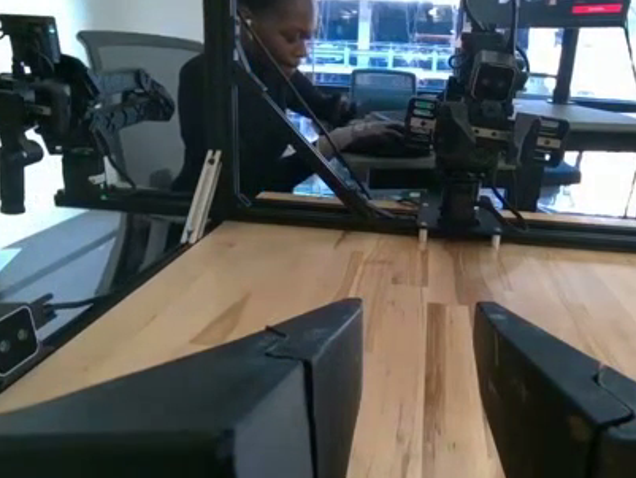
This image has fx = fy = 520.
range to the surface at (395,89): 339.4 cm
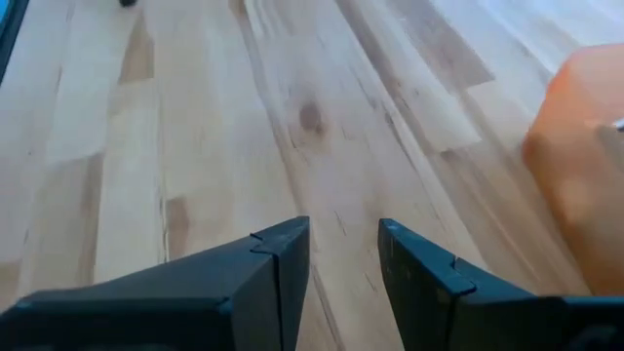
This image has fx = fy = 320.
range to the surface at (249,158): 22.5 cm
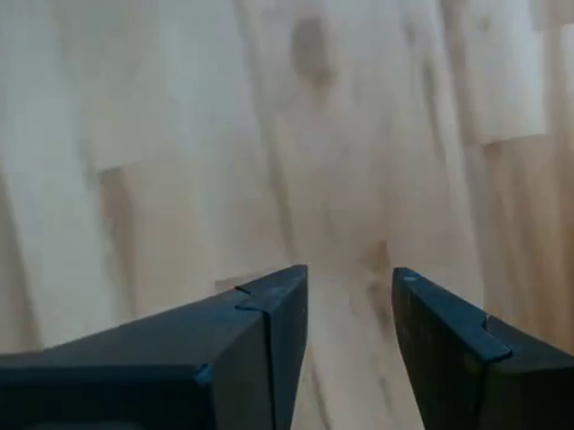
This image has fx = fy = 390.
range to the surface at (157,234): 19.4 cm
